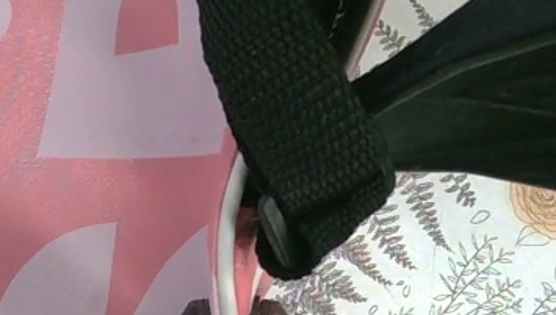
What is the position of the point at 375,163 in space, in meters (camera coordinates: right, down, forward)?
(0.014, 0.001, 0.101)

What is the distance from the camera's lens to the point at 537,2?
82 mm

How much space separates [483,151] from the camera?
11.7 centimetres

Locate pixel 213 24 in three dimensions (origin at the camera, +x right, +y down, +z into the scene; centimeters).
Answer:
(-1.0, -2.1, 10.8)

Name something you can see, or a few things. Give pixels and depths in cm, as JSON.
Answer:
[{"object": "black strap", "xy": [288, 83], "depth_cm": 10.3}]

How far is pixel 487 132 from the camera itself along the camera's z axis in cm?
11.2

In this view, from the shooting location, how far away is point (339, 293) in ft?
0.92

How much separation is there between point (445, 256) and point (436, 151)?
0.19m

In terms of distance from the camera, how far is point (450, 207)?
294mm

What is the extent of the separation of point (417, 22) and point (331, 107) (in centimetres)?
21.3

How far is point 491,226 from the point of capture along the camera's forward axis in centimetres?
29.7

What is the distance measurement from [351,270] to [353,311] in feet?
0.06

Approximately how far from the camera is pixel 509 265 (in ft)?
0.97

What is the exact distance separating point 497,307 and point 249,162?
223 millimetres

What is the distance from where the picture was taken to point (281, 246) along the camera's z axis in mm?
104

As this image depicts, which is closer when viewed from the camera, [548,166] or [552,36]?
[552,36]
